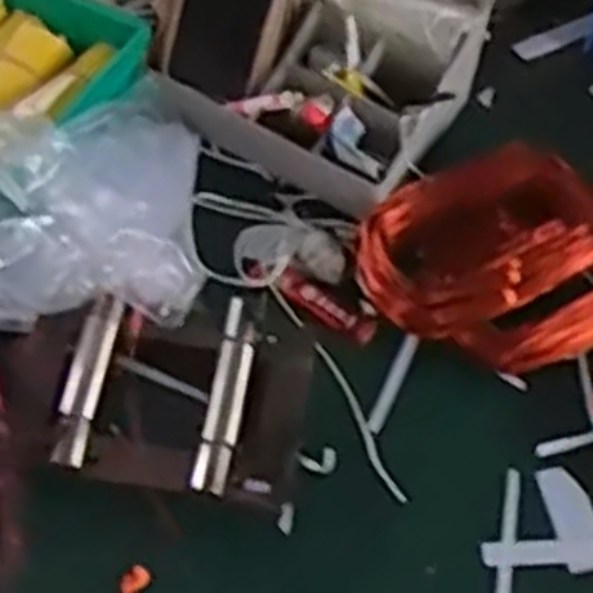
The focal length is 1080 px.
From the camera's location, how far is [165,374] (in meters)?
0.752

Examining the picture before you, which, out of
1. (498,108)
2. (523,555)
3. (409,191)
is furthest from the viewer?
(498,108)

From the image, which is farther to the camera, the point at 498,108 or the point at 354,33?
the point at 498,108

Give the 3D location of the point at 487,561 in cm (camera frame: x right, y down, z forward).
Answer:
(12.7, 17.6, 71.9)

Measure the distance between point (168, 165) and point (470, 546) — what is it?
35.0cm

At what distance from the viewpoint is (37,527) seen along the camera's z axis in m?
0.689

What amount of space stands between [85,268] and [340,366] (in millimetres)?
193

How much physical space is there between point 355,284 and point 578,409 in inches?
7.19

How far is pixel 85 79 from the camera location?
810 millimetres

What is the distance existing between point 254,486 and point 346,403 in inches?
3.51

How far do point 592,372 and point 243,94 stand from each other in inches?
13.08

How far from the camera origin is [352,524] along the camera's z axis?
2.381 ft

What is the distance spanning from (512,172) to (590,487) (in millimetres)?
238

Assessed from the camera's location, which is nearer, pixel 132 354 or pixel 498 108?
pixel 132 354

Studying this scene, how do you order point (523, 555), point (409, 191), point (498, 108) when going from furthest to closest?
point (498, 108) > point (409, 191) > point (523, 555)

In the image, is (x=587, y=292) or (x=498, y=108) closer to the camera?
(x=587, y=292)

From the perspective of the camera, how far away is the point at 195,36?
0.819 metres

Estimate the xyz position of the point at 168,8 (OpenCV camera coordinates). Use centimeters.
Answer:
(-9.9, -22.2, 82.5)

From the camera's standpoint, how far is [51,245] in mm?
677

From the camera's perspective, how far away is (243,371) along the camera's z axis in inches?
28.58

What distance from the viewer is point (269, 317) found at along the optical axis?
30.67 inches

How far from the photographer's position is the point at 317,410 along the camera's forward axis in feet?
2.439

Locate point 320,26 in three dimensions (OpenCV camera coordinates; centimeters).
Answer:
(1.8, -20.9, 82.6)
